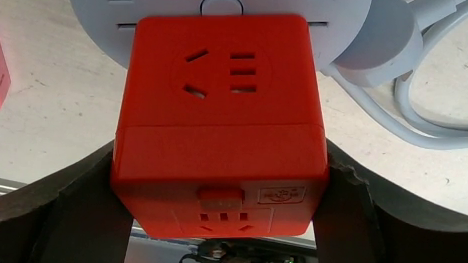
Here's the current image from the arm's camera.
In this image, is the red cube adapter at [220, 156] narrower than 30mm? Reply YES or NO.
NO

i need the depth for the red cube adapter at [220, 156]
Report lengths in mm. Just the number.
104

